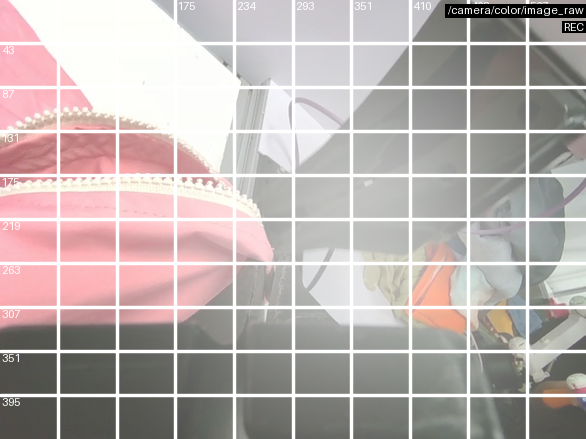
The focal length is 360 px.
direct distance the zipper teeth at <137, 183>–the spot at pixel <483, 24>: 14 centimetres
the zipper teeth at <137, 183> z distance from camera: 12 centimetres
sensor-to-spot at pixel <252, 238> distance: 13 centimetres
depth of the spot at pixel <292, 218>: 17 centimetres
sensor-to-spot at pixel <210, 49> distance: 60 centimetres
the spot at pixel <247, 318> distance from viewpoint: 8 centimetres
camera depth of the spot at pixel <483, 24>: 13 centimetres
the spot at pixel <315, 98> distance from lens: 69 centimetres
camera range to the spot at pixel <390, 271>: 69 centimetres
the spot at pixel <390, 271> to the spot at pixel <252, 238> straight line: 61 centimetres
